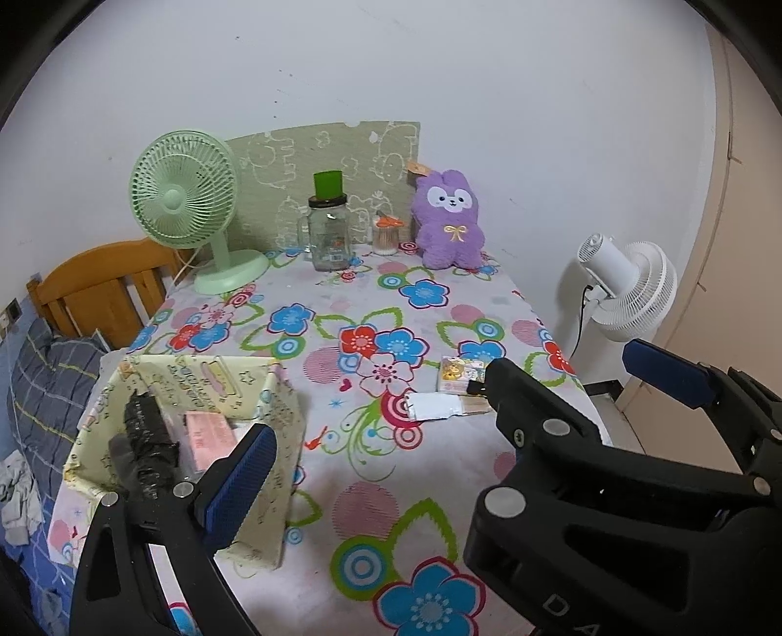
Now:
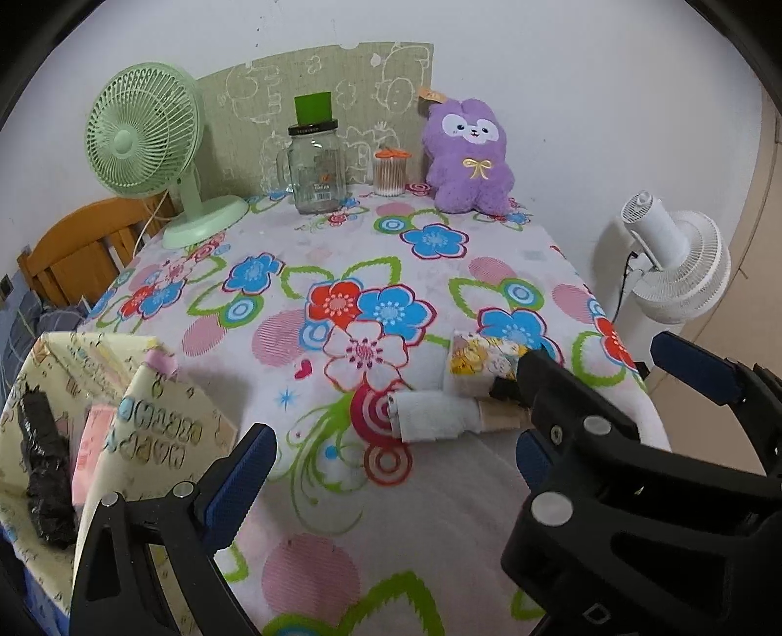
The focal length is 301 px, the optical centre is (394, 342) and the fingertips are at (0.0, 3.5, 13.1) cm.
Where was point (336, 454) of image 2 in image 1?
[375, 433]
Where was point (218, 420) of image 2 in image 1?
[299, 414]
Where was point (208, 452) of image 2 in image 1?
[295, 433]
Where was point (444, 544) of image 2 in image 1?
[448, 480]
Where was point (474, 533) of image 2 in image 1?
[466, 473]
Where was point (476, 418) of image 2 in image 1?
[460, 406]
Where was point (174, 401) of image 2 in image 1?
[284, 397]
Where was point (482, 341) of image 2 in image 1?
[460, 361]
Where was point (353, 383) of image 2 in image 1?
[380, 391]
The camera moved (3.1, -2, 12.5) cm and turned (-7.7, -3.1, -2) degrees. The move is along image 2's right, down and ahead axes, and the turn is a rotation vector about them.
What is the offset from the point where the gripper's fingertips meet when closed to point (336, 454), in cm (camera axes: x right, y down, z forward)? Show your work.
In image 1: (375, 433)
Lens distortion: small
With the camera's turn undone = (375, 433) rotated by (7.7, 3.1, 2) degrees = (389, 390)
Disparity in y = 390 - 454 = -64 px
Pixels from centre = 390 - 342 = 48 px
Depth = (focal length · move down - pixels from centre · move ahead) / disparity = (301 · (-2) - 48 · 12.5) / (-64) = (-602 - 600) / (-64) = -1202 / (-64) = 18.8 cm
Right of the camera ≈ -3.8 cm
Down from the camera ≈ 7.4 cm
Offset = (right, down, depth) - fingertips = (-3.8, 7.4, 18.8) - (0.0, 3.5, 13.1) = (-3.8, 3.9, 5.7) cm
Would the fingertips close on that exact spot? no
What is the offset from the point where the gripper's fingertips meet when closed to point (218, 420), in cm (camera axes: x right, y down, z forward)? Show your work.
In image 1: (299, 414)
Lens distortion: too large to triangulate
Depth ≈ 16.0 cm
Right of the camera ≈ -10.9 cm
Down from the camera ≈ 4.8 cm
Offset = (right, down, depth) - fingertips = (-10.9, 4.8, 16.0) - (0.0, 3.5, 13.1) = (-10.9, 1.3, 2.9) cm
Would the fingertips close on that exact spot? no
